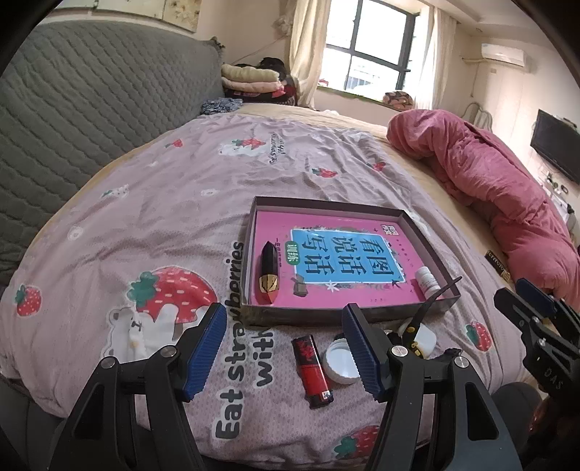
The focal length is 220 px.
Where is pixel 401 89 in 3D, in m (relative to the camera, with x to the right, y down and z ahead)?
(1.918, -2.654, 2.660)

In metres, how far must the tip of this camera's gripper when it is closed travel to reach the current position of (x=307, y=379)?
0.119

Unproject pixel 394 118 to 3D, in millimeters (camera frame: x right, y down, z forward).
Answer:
(573, -690, 944)

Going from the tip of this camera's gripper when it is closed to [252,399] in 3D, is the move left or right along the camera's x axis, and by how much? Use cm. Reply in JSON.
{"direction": "left", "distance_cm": 3.3}

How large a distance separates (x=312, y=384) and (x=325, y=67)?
3793 millimetres

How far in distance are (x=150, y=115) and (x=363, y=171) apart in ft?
2.767

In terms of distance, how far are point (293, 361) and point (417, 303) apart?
165mm

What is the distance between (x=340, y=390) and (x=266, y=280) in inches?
5.89

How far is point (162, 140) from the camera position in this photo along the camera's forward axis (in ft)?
2.034

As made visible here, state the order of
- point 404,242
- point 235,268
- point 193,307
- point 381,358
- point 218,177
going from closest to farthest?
point 381,358, point 193,307, point 235,268, point 404,242, point 218,177

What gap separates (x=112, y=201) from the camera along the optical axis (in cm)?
35.0

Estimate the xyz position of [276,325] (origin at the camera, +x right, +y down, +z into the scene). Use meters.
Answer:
(-0.012, 0.085, 0.239)

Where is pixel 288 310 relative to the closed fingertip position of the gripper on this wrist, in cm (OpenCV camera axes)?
(0.2, 2.9, 9.3)

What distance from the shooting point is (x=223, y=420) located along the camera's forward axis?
6.17 inches

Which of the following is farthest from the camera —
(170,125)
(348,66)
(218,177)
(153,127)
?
(348,66)

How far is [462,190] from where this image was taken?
2.054 ft

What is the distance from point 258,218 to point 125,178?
36.6 cm

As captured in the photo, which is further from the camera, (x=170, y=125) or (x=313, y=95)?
(x=313, y=95)

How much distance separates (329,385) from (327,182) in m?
0.459

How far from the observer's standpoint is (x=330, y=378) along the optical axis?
200 millimetres

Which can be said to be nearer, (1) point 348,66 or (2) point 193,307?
(2) point 193,307

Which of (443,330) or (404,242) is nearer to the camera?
(443,330)

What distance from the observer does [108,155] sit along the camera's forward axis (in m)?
0.484

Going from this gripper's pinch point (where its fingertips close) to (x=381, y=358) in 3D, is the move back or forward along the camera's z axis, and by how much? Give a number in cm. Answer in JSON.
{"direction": "back", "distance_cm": 6.2}

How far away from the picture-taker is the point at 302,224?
0.384 metres

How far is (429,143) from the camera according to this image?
0.747 m

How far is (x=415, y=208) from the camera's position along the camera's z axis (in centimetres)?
51.6
